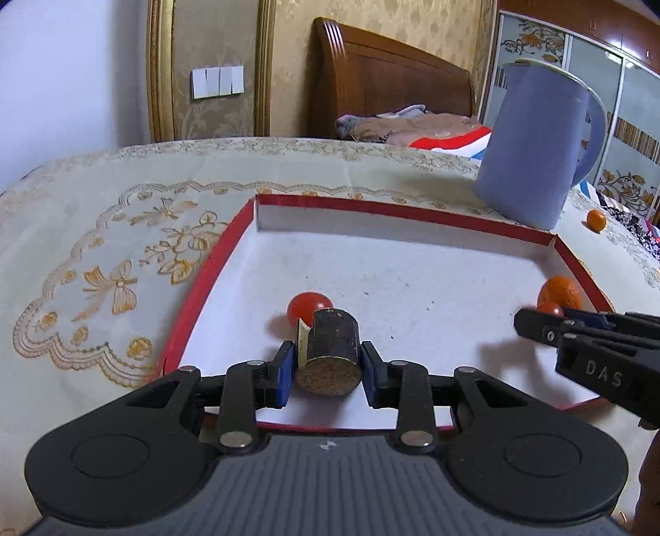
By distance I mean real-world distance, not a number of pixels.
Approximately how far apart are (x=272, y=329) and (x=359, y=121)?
1056 mm

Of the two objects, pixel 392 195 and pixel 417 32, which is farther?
pixel 417 32

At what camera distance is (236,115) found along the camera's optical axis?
0.85 m

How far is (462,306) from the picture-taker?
221 millimetres

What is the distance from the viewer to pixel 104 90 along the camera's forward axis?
22.02 inches

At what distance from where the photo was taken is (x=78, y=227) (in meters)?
0.26

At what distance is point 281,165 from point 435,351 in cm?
33.9

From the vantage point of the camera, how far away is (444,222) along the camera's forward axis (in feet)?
0.89

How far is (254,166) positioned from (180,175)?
4.20 inches

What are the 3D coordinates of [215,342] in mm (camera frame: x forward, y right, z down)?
(175, -67, 41)

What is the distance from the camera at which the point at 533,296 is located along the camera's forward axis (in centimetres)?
23.8

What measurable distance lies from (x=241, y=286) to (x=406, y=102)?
1546 millimetres

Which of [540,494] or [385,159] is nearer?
[540,494]

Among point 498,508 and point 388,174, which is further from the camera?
point 388,174

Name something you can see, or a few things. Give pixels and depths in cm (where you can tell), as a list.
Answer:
- white wall switch (214, 83): 72.8 cm
- red-rimmed tray (413, 212): 26.9 cm
- wooden headboard (392, 78): 123.8 cm
- small red tomato (305, 307)

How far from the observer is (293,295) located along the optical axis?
0.22m

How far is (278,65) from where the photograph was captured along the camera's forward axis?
893 millimetres

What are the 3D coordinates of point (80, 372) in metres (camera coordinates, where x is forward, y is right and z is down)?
(0.142, -0.156, 0.062)
